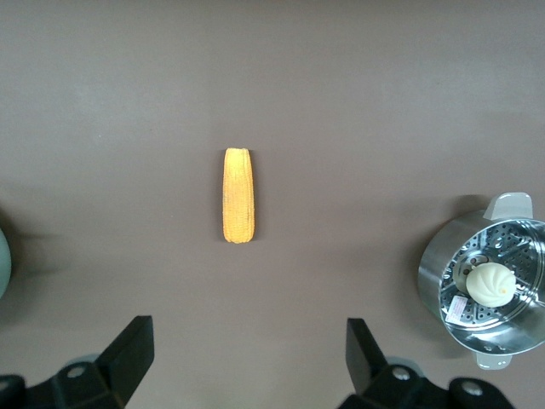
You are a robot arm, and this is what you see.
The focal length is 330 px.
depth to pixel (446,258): 53 cm
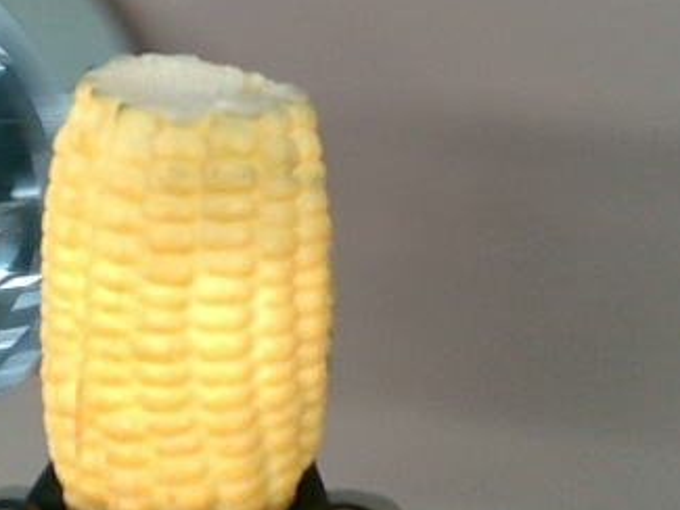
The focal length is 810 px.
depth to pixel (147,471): 11 cm
